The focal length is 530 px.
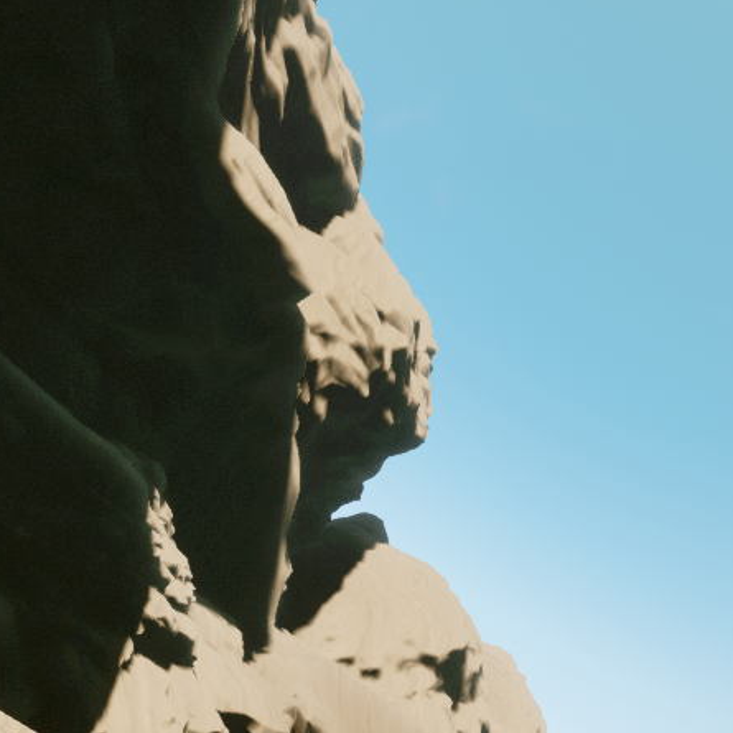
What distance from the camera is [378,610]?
1464 inches

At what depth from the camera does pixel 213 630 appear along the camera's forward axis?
2229 centimetres

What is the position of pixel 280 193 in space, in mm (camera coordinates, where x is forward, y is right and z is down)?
(25206, -3862, -8075)

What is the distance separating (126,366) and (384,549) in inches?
1140

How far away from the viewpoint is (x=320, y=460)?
1657 inches

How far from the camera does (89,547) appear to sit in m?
14.6

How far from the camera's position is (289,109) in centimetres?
4287

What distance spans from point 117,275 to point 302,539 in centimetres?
3155

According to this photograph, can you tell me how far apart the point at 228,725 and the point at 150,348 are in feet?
49.1

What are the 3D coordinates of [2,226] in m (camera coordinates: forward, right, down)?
(17.14, -10.73, -4.19)

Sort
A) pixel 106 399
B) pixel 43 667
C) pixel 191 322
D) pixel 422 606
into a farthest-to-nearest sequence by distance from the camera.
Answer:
pixel 422 606, pixel 191 322, pixel 106 399, pixel 43 667

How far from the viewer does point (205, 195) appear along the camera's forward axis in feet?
75.6

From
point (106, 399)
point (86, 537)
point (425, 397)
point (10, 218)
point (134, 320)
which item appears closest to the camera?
point (86, 537)

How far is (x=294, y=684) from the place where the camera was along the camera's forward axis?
22.3 m

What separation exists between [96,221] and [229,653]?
17547 mm

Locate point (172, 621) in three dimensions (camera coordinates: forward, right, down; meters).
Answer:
(16.23, -5.57, 7.46)

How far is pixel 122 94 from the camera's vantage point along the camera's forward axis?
18.7m

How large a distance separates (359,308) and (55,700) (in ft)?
95.4

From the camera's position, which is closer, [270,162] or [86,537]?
[86,537]

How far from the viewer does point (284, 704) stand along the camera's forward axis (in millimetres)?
21492

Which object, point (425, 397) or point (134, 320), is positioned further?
point (425, 397)

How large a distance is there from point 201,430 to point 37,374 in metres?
10.1

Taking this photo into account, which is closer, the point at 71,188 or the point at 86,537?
the point at 86,537
